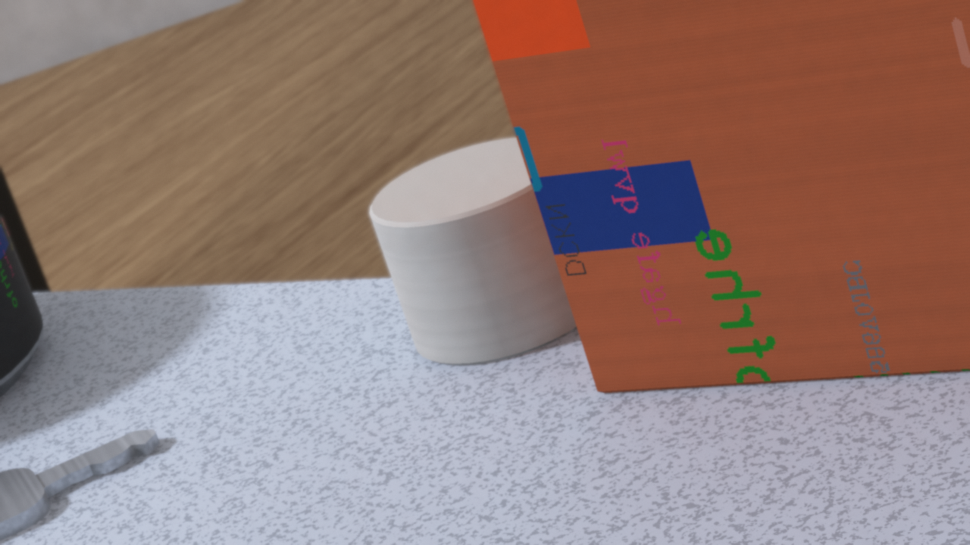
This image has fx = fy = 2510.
between the cylinder located at (471,256) and the surface at (202,72) which is further from camera
The surface at (202,72)

In the actual world, the surface at (219,94) is how far from the cylinder located at (471,256)? Measure in mm.
3007 millimetres

So how far is the surface at (505,142) from the surface at (84,457)? Measure in mm.
100 millimetres

need distance the surface at (902,235) to the surface at (350,220)
Measure in mm.
2389 millimetres

Need the camera-distance difference: the surface at (219,94) minus the surface at (84,457). Measure in mm.
2957 millimetres

What's the depth of the surface at (688,93) in this frame? Measure in mm.
398 millimetres

In this picture, how far from the camera is the surface at (350,220)? Measure in mm.
2771 millimetres

